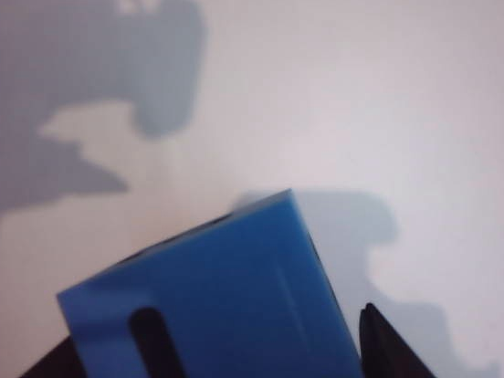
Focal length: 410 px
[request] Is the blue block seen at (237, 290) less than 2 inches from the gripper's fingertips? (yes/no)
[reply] Yes.
